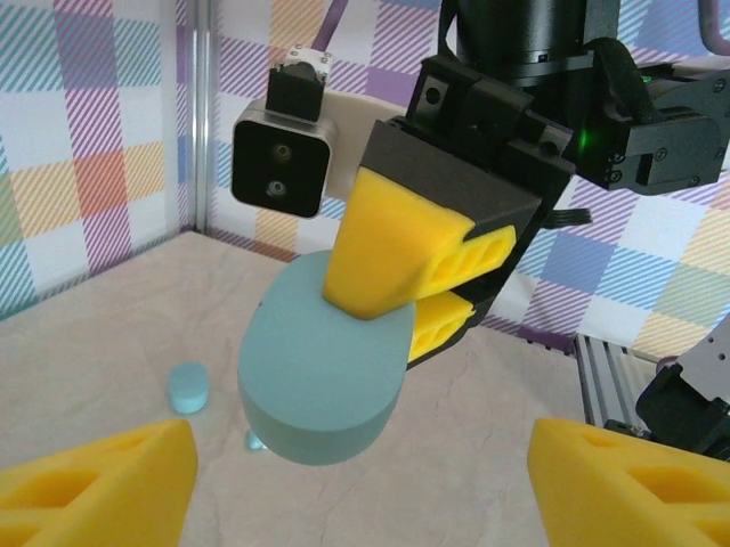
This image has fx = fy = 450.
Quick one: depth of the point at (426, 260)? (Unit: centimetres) 11.1
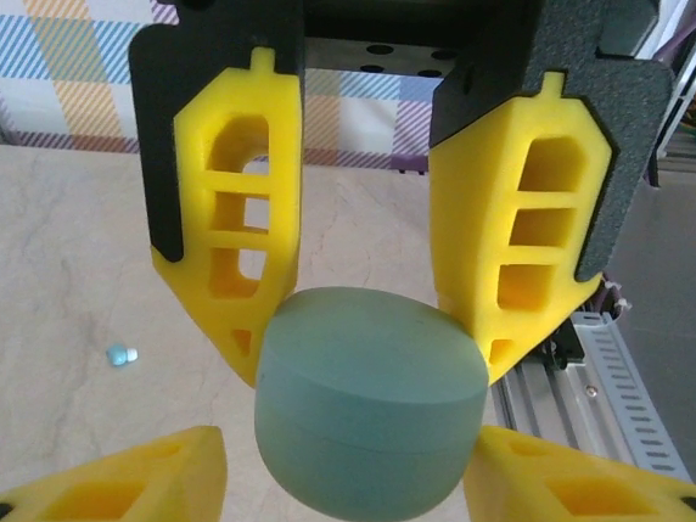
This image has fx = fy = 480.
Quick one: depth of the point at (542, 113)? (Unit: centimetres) 7.9
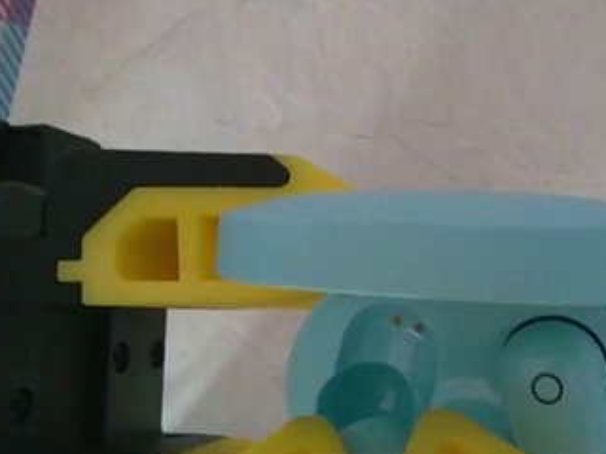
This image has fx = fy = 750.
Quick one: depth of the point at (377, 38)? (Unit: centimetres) 42.3
